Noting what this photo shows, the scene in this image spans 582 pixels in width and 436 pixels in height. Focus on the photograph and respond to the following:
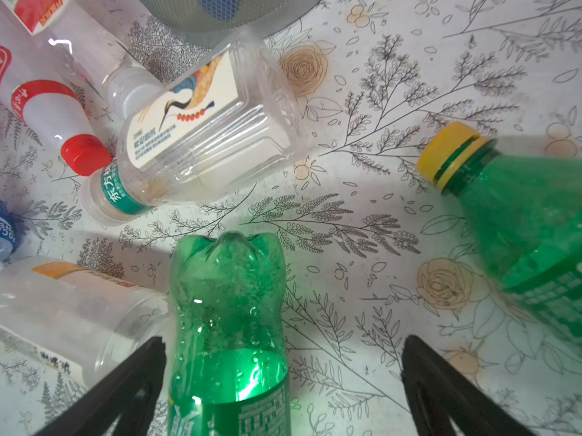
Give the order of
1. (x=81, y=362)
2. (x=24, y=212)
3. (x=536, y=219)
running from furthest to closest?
(x=24, y=212) → (x=81, y=362) → (x=536, y=219)

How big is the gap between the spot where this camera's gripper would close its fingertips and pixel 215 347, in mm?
34

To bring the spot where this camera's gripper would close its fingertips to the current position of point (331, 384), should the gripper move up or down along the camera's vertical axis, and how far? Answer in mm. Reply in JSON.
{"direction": "down", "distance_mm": 44}

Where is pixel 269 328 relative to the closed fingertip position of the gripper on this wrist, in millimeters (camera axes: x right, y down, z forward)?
(-7, 3, 27)

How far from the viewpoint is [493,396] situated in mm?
127

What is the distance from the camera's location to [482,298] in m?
0.133

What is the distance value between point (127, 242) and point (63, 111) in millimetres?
117

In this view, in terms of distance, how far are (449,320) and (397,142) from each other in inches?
3.92

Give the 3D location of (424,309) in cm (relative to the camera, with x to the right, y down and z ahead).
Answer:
(7.4, 4.8, 14.0)

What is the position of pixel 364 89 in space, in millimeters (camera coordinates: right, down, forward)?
(49, -81, 163)

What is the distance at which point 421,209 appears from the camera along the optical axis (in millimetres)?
146

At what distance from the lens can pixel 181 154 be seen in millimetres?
121

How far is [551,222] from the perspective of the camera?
3.59 inches

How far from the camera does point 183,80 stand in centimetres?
12.3

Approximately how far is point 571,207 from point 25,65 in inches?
14.07

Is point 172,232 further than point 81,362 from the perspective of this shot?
Yes

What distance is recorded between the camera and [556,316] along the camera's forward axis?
3.66 inches

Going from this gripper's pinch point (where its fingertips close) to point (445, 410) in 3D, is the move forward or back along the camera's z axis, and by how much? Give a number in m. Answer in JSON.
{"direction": "back", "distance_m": 0.021}

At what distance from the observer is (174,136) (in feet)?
0.396

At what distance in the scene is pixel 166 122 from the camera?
0.124m

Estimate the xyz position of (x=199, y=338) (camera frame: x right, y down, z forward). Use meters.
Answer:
(-0.042, 0.052, 0.112)

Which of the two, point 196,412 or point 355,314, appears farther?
point 355,314

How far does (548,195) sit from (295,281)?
0.408 ft

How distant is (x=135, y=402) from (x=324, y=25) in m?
0.226

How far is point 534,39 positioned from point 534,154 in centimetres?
6.4

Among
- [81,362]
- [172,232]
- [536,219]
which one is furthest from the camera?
[172,232]

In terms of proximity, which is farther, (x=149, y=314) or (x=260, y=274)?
(x=149, y=314)
